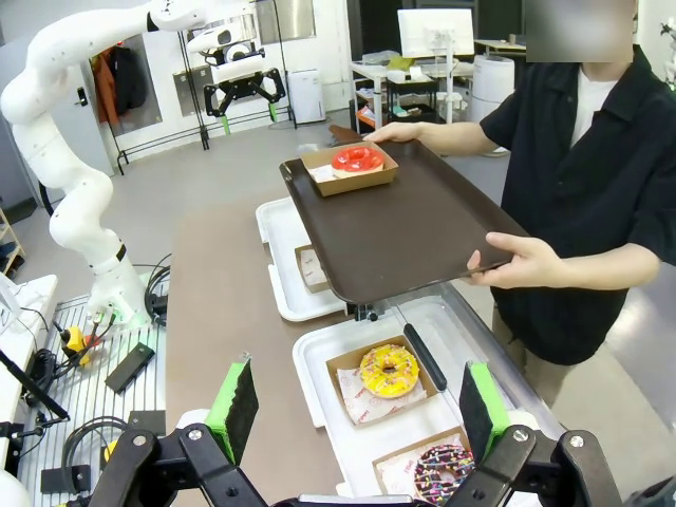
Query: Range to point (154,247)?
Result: about 2536 mm
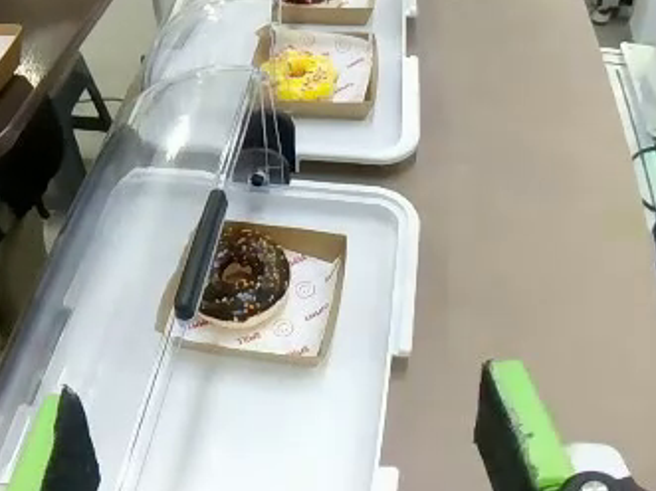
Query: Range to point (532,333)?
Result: about 617 mm
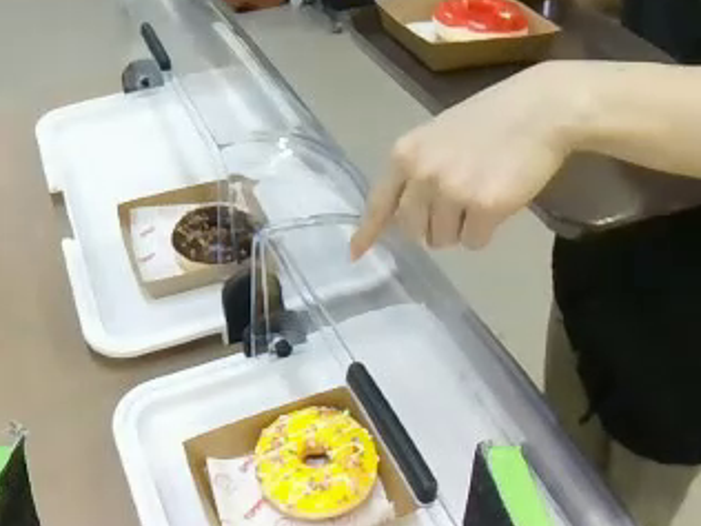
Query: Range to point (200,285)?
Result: about 754 mm
